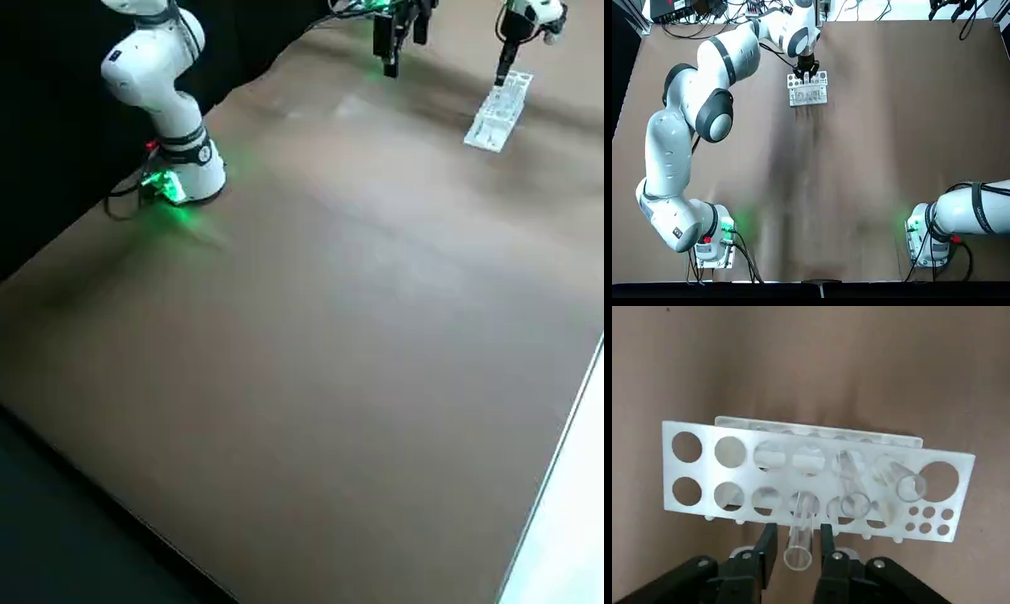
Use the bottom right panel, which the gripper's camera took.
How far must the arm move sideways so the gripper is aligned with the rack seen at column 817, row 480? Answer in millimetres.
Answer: 12 millimetres right.
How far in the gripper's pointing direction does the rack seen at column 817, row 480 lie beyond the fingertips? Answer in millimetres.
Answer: 19 millimetres.
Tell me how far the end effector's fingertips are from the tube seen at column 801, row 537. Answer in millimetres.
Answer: 18 millimetres.
